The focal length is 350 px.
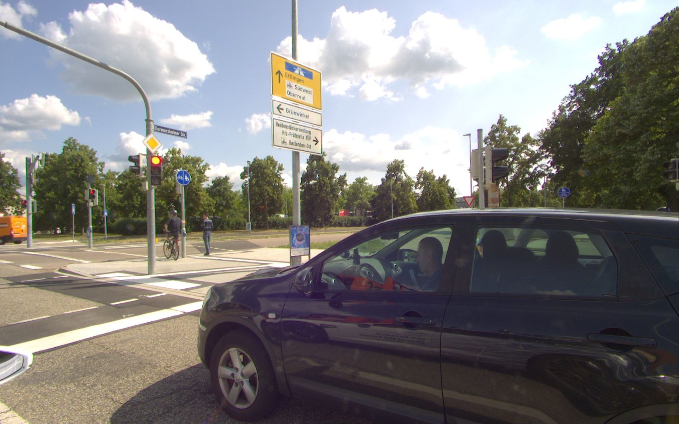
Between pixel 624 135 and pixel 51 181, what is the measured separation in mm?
72561

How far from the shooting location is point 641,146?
53.3ft

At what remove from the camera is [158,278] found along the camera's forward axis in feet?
29.4

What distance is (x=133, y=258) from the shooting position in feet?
45.2

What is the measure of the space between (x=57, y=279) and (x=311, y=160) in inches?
1804

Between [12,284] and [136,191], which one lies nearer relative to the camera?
[12,284]

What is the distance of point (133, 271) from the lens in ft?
33.4

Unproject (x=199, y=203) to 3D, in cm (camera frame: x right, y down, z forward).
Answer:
(-1655, -172, 4097)

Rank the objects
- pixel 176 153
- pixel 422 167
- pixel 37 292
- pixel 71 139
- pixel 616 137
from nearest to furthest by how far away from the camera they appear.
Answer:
pixel 37 292, pixel 616 137, pixel 176 153, pixel 71 139, pixel 422 167

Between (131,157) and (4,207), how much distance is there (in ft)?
150

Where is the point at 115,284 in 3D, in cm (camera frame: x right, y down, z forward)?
(-532, 152, 825)

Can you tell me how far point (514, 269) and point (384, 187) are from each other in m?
62.9

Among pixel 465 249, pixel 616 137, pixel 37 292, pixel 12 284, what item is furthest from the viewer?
pixel 616 137

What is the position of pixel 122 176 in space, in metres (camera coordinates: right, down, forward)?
(-35.55, -6.56, 56.87)

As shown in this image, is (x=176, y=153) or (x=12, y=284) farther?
(x=176, y=153)

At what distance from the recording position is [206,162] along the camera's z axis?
1683 inches

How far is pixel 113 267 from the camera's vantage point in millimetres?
10939

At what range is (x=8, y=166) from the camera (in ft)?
135

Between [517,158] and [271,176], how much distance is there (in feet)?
96.0

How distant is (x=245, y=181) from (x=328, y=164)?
1279cm

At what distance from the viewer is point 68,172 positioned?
46.7 meters

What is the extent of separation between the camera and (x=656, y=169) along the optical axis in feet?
50.3

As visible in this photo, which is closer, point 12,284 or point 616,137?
point 12,284
